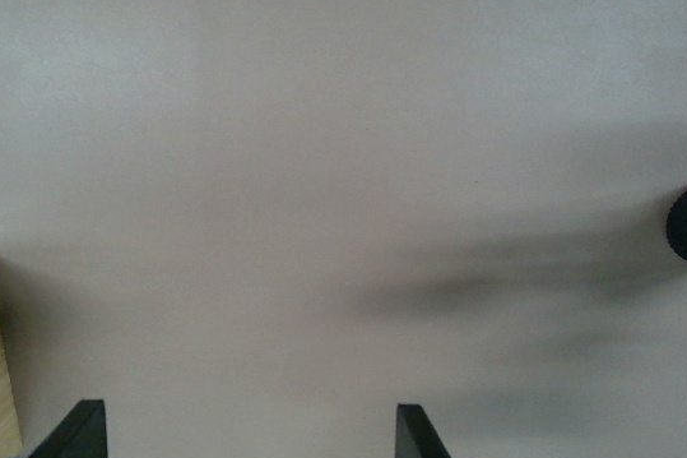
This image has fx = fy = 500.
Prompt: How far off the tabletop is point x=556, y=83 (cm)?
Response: 0.0

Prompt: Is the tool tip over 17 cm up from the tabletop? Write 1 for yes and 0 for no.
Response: 1

